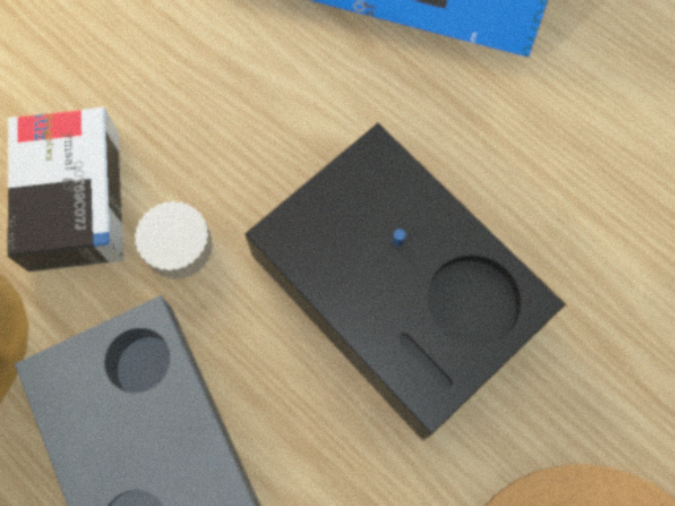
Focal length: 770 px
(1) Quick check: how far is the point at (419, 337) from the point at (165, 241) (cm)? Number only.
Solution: 11
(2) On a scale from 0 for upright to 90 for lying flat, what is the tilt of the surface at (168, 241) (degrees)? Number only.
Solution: 90
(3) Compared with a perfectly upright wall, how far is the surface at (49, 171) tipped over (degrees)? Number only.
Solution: 90
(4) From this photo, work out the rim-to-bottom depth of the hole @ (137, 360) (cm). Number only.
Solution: 2
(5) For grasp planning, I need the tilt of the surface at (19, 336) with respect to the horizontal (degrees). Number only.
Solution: 90
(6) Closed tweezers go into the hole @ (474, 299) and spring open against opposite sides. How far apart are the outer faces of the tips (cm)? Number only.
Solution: 3
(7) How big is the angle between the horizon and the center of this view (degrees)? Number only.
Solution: 72
